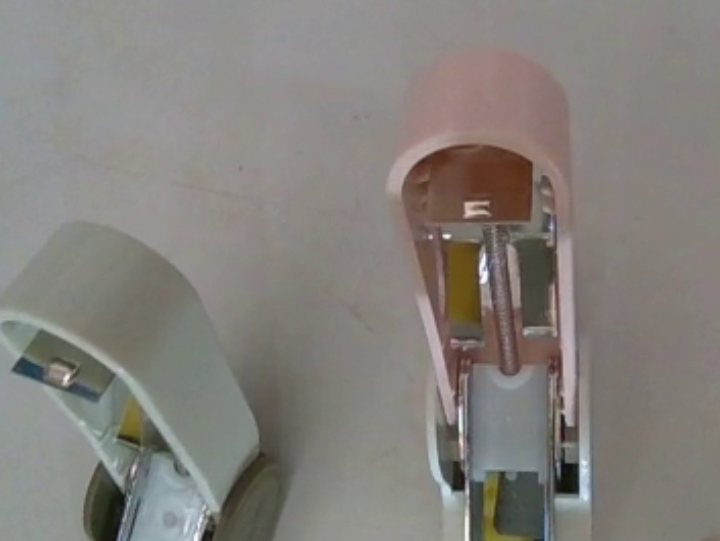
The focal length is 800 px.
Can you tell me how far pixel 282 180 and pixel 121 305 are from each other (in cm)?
7.3

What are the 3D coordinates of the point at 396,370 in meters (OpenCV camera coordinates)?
(0.007, 0.020, 0.158)

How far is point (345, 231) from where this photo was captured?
16.5 cm

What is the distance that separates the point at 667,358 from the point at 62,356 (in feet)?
0.337

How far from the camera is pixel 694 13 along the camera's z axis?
0.497ft

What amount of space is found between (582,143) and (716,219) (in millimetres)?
30

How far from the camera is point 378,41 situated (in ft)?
0.552

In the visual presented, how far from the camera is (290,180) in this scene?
0.556 feet

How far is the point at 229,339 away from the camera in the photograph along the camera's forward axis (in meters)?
0.169

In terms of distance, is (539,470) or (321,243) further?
(321,243)

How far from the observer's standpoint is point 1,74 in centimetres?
19.1

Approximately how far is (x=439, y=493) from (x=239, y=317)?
2.13 inches

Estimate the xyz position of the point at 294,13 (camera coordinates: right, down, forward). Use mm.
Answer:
(-13, -54, 174)

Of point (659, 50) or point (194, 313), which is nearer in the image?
point (194, 313)

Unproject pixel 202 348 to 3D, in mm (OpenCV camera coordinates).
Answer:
(-22, 11, 115)

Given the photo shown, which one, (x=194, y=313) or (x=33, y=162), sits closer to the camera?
(x=194, y=313)

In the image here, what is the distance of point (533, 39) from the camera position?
159 millimetres

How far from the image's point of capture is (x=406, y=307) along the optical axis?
159 mm

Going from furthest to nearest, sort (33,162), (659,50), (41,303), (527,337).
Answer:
(33,162) → (659,50) → (527,337) → (41,303)

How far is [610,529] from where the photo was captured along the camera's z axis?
0.143 m

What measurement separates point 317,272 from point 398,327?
0.020m

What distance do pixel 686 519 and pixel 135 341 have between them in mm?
102

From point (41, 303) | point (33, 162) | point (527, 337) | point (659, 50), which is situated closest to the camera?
point (41, 303)
